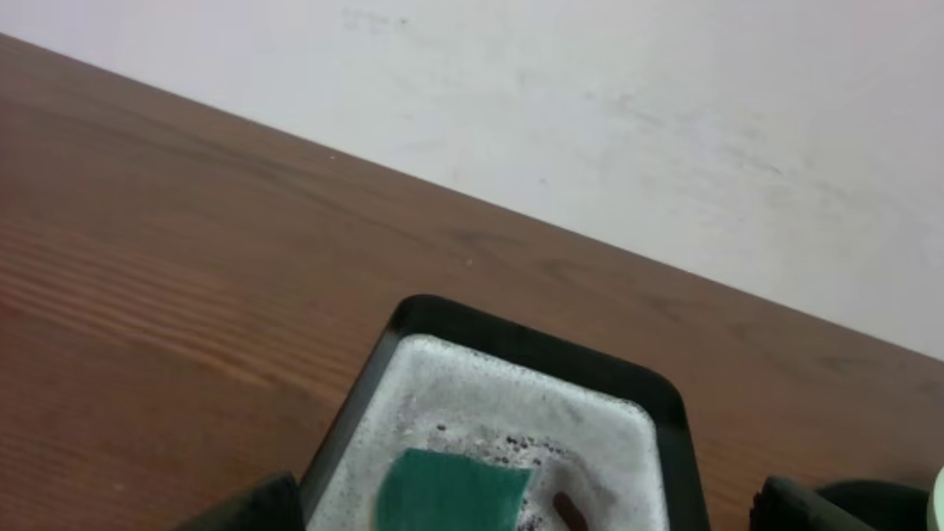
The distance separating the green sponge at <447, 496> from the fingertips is 0.182 m.
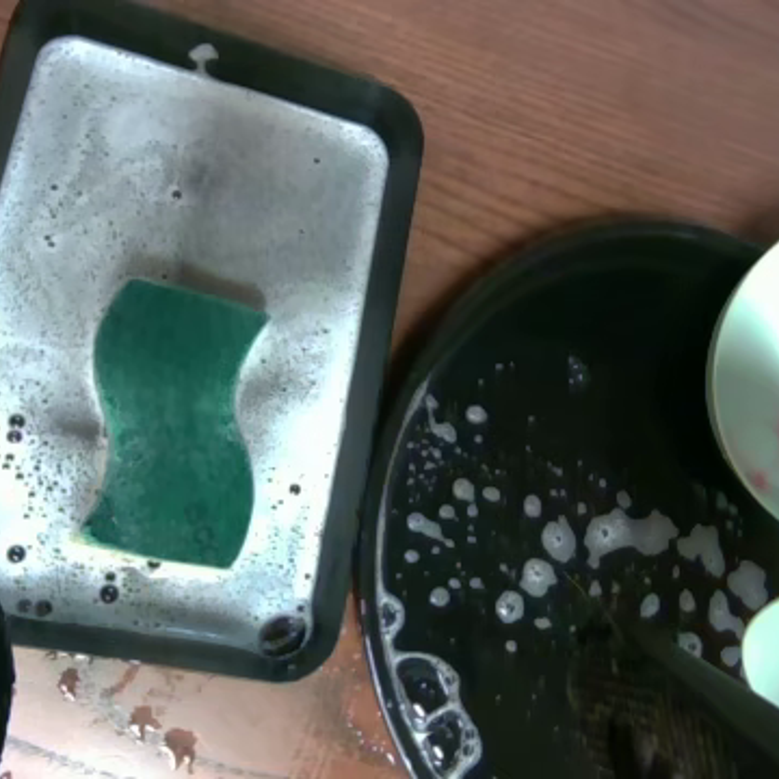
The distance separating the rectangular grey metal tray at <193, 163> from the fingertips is 0.278 m.
